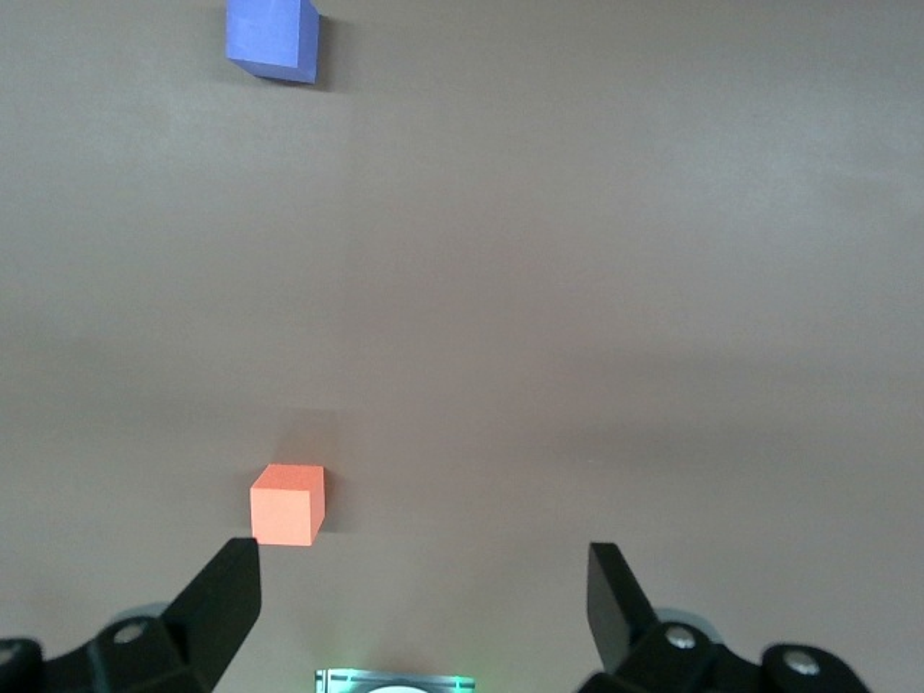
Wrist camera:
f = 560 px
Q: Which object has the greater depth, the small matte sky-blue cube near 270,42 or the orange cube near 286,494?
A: the orange cube
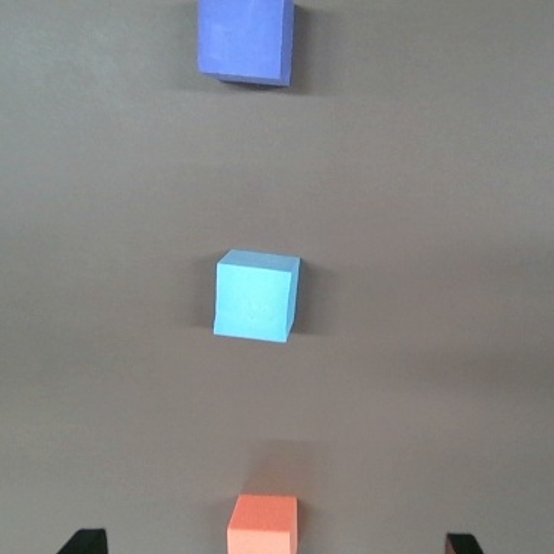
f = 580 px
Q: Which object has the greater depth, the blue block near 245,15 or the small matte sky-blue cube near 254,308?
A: the small matte sky-blue cube
